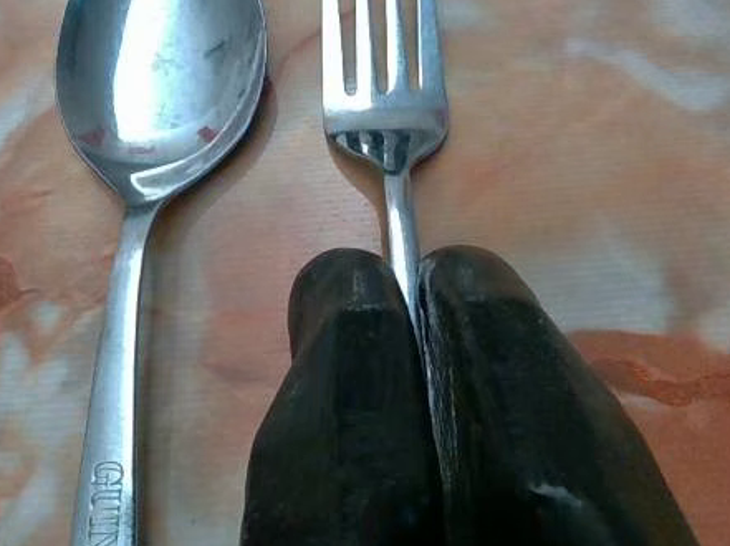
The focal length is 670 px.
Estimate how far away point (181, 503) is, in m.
0.101
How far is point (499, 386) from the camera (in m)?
0.065
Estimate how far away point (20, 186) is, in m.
0.134
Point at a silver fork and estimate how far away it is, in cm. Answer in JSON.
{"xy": [393, 126], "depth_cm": 13.0}
